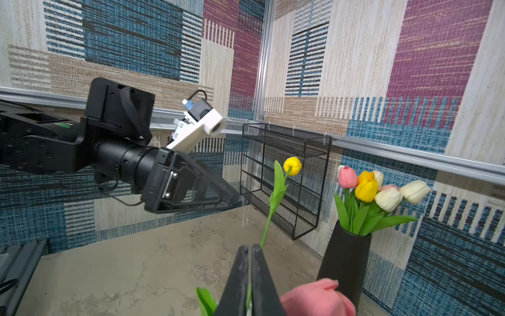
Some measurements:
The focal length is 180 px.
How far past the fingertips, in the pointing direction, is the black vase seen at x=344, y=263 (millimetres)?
around 179 mm

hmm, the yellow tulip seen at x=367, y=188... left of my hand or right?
right

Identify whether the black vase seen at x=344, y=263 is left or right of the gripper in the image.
right

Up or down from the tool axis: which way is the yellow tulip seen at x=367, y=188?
down

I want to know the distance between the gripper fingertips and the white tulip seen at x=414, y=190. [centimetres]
around 37.1 cm

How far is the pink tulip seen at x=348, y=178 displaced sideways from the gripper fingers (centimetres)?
right 21.1 cm

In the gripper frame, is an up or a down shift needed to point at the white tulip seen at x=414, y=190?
down

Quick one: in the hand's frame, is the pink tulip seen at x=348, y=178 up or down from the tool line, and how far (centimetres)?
down 12.1 cm

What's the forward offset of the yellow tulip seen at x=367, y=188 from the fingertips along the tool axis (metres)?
around 0.215 m

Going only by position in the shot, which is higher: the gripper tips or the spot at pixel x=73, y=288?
the gripper tips

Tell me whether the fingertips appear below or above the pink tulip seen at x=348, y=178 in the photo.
below

